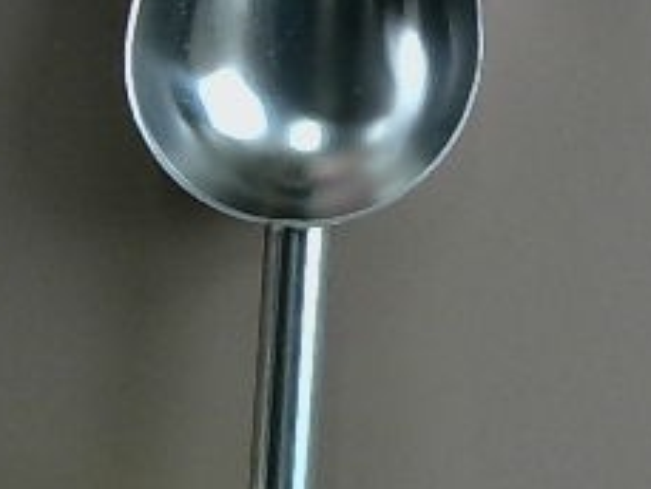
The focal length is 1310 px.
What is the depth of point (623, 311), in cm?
39.6
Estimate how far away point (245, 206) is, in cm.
35.3
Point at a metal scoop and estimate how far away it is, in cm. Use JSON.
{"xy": [302, 61], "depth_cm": 37.9}
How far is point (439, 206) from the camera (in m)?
0.40
